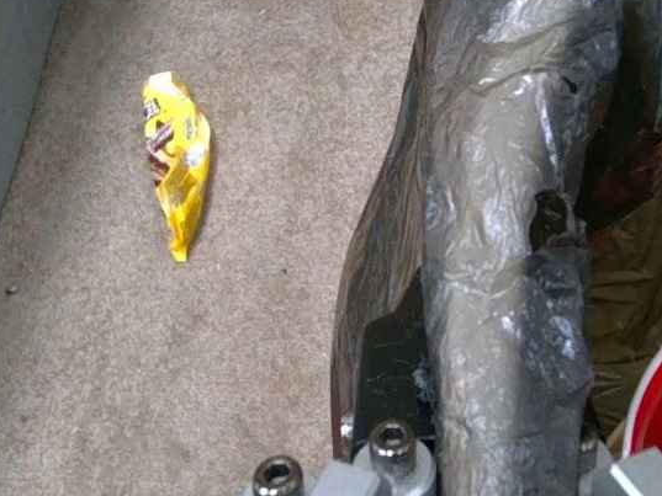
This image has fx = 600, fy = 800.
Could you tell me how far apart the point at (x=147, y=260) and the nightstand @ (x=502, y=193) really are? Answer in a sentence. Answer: I don't see a nightstand.
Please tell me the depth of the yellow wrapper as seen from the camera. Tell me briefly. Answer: 0.662m, roughly.
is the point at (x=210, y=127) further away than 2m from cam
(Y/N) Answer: N
